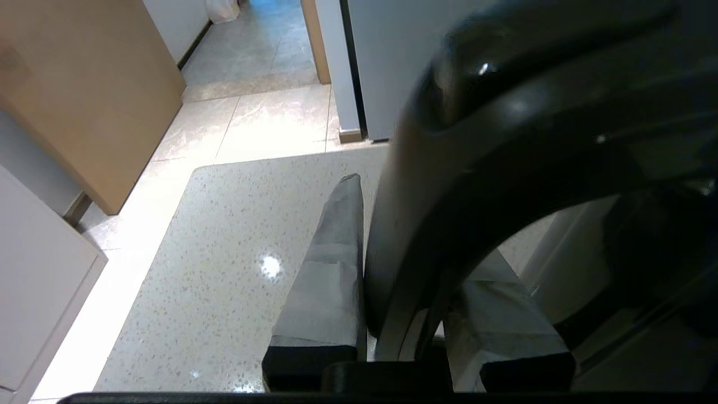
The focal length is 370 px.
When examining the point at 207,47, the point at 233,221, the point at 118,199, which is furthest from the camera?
the point at 207,47

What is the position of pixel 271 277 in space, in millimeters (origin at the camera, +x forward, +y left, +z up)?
(332, 78, -63)

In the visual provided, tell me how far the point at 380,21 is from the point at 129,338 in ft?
4.07

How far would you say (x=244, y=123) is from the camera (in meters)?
2.26

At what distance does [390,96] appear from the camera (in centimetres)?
149.0

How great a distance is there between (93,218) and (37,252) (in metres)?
0.56

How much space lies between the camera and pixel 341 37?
4.256ft

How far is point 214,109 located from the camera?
2.43 metres

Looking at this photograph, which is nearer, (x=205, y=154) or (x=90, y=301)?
(x=90, y=301)

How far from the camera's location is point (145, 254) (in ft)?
5.26

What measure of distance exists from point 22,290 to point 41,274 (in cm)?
8.3

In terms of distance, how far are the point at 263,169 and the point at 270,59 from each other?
273.5 centimetres

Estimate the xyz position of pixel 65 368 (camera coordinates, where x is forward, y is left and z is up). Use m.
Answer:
(1.272, 1.021, -0.565)

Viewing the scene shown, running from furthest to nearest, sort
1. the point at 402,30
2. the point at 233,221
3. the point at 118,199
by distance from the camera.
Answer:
the point at 118,199 > the point at 402,30 > the point at 233,221

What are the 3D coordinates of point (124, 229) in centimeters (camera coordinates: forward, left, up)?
(173.2, 111.2, -10.1)

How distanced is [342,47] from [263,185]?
1067 millimetres

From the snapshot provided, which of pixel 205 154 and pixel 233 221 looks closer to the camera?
pixel 233 221

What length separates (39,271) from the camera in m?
1.29

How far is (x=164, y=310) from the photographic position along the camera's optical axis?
0.33 metres

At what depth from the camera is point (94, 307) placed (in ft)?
4.72

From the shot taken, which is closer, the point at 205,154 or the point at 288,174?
the point at 288,174

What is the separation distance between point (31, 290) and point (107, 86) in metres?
1.10

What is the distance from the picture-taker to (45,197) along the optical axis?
5.354 feet
